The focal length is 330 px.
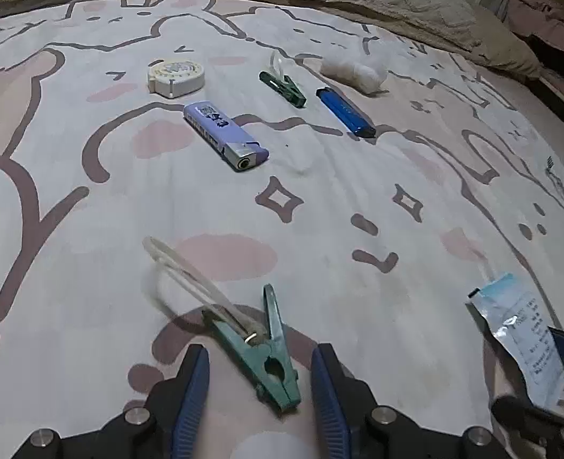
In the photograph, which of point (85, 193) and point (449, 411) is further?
point (85, 193)

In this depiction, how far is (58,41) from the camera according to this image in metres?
0.319

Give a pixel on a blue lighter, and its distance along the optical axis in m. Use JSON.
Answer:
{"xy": [345, 113], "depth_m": 0.289}

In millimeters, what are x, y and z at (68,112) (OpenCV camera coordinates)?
(-171, -103, 217)

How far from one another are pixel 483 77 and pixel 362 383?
0.850 m

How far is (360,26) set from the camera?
62.3 cm

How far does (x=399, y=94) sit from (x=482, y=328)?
1.108ft

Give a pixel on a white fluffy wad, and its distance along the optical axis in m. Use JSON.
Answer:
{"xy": [355, 71], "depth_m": 0.347}

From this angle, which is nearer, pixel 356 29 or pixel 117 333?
pixel 117 333

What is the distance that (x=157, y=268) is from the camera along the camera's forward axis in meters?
0.142

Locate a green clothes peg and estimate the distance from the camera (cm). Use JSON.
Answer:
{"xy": [269, 358], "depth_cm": 12.0}

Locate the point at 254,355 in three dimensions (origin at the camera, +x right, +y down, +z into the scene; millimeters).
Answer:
(-10, 48, 119)

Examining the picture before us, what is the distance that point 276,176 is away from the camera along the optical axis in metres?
0.202

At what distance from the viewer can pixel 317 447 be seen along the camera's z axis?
104 mm

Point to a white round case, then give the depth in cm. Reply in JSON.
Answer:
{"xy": [176, 78], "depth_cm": 24.9}

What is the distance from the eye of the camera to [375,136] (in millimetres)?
283

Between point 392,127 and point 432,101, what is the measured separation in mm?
176

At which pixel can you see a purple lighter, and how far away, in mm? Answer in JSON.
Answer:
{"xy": [227, 137], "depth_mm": 205}

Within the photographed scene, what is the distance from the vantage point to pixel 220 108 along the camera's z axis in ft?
0.805

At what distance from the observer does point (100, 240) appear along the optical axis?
0.144m

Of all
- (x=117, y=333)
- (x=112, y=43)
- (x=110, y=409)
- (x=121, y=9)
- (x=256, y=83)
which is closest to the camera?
(x=110, y=409)

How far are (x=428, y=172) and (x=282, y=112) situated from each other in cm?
13.4
